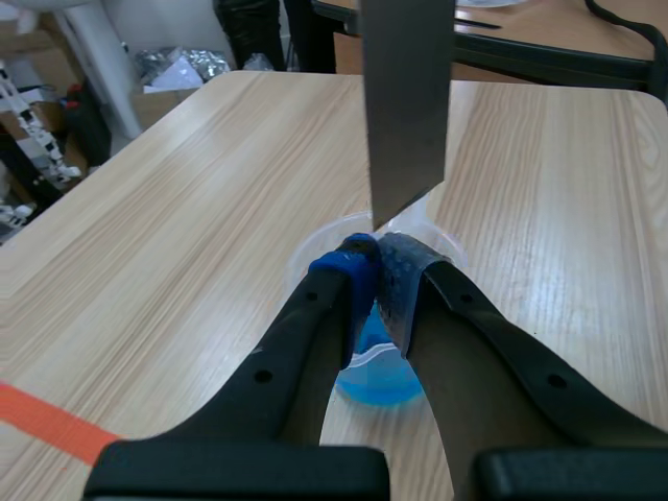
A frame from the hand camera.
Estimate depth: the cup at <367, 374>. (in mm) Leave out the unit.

213

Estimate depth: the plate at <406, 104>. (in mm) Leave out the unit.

128

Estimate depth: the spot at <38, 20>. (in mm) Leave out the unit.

1913

